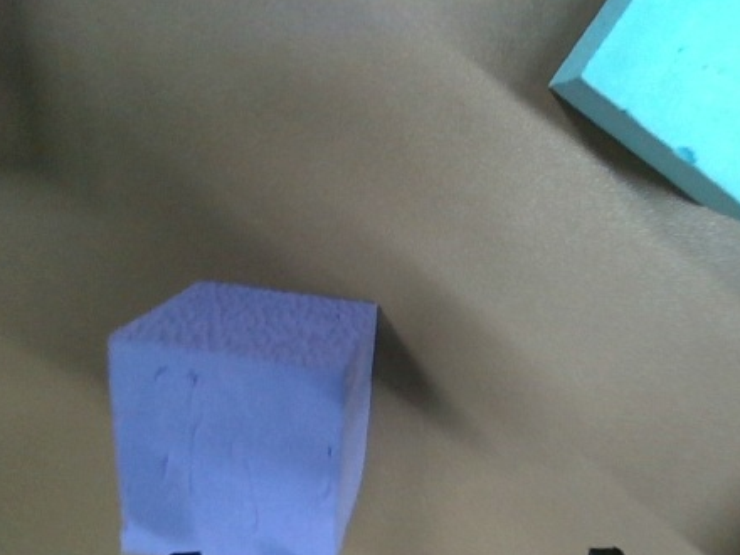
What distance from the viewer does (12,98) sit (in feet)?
0.697

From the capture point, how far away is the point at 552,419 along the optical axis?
215 mm

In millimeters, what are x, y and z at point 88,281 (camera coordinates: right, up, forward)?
(-92, -2, 225)

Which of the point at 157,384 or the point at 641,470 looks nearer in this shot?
the point at 157,384

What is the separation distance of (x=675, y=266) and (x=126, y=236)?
0.175 metres

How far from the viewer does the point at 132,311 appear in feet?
0.739

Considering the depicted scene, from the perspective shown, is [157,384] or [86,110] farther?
[86,110]

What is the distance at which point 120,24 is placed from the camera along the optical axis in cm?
20.3

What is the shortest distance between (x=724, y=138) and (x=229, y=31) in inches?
5.51

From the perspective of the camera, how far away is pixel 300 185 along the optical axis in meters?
0.208

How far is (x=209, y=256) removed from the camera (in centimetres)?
21.7

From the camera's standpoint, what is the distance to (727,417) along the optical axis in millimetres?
206

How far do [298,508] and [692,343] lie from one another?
0.134 metres

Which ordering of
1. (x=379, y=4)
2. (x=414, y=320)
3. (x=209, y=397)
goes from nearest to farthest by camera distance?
(x=209, y=397)
(x=379, y=4)
(x=414, y=320)

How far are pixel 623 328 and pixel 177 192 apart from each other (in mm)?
149

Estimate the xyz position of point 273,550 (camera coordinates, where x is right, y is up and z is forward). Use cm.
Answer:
(-2.6, -7.3, 17.3)

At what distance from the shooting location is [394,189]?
0.205 meters

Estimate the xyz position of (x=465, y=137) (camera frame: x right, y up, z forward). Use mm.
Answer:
(29, 42, 198)

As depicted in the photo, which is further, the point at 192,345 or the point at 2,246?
the point at 2,246

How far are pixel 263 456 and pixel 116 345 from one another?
0.148ft

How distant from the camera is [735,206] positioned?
0.479 ft

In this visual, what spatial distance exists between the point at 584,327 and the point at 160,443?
131 mm

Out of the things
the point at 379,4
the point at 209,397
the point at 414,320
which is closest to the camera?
the point at 209,397
